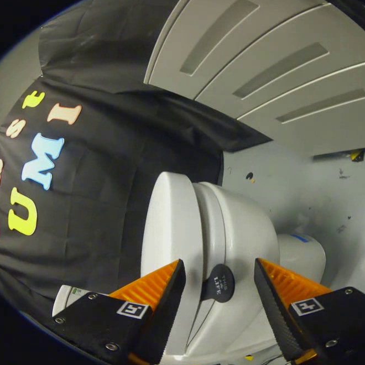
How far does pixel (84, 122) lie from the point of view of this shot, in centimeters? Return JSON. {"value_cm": 103.1}
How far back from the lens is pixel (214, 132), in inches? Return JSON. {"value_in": 41.3}
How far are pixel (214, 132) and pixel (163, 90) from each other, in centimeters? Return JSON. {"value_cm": 42.6}
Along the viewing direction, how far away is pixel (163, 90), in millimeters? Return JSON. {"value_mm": 893}
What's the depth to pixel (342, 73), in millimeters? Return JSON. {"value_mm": 115}
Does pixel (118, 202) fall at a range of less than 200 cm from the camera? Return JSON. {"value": true}
